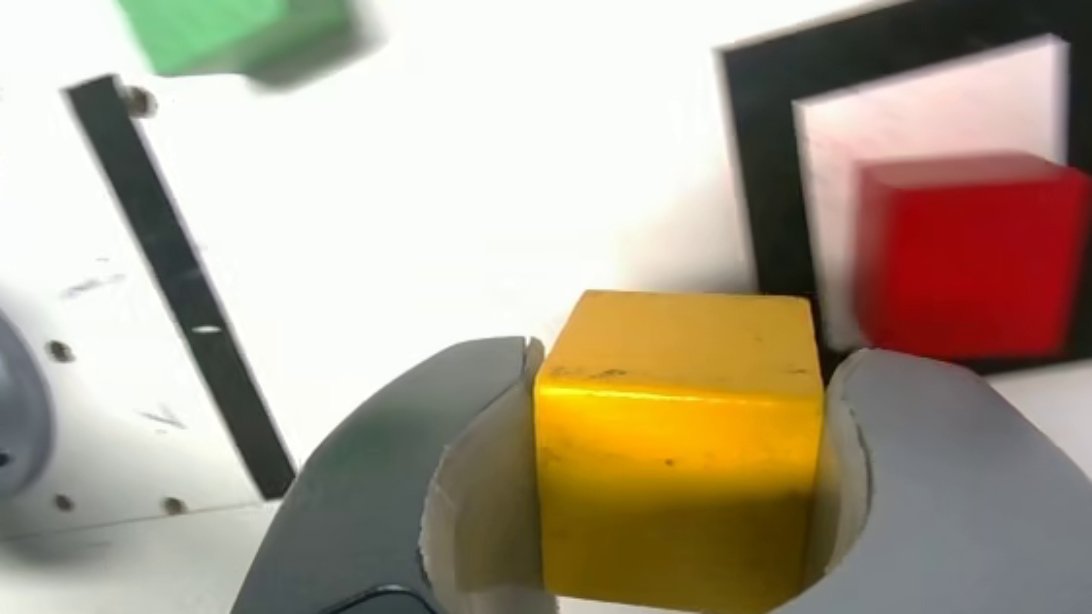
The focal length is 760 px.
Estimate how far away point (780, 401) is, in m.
0.10
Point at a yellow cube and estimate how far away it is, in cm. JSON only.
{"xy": [682, 459], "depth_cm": 10.6}
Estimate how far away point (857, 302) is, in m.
0.21
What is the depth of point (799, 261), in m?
0.21
